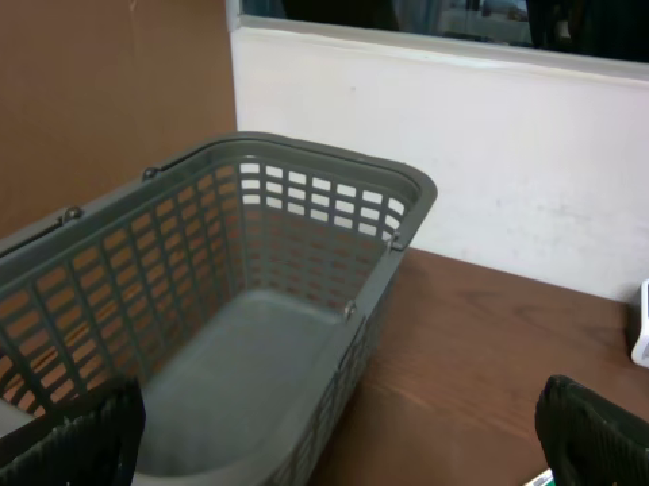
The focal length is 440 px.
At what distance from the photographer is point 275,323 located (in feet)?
2.137

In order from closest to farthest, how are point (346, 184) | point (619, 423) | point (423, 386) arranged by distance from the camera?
point (619, 423), point (346, 184), point (423, 386)

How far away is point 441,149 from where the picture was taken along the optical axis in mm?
752

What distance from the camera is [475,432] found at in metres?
0.540

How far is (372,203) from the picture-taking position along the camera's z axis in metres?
0.542

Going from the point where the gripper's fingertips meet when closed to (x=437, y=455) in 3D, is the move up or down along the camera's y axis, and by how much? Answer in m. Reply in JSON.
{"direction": "down", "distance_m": 0.219}

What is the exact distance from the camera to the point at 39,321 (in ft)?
1.267

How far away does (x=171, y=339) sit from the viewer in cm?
56.6

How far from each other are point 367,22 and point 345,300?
470 mm

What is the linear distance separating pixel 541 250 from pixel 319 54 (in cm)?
51.9

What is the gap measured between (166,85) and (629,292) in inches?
32.88

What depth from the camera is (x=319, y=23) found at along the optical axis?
2.531ft

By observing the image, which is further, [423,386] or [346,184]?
[423,386]

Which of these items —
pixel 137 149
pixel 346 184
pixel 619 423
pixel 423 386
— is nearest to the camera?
pixel 619 423

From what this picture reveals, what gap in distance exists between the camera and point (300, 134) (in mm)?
855

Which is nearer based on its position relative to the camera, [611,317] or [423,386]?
[423,386]

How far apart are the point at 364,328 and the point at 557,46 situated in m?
0.564

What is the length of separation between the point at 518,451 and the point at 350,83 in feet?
2.018

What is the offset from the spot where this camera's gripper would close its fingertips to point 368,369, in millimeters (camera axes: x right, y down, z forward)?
(60, 145, 524)

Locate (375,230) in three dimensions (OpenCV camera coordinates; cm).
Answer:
(6.5, -1.7, 56.6)

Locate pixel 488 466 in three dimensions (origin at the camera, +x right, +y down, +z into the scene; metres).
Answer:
(0.192, 0.262, 0.505)

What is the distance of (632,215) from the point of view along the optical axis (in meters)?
0.672

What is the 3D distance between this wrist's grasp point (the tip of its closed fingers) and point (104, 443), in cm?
4.5

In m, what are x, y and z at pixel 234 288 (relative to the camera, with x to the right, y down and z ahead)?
(-0.135, 0.068, 0.666)

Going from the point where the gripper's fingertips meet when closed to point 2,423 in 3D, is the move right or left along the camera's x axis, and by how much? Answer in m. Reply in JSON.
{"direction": "left", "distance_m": 0.175}

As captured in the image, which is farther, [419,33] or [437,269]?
[437,269]

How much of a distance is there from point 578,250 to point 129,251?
69.3cm
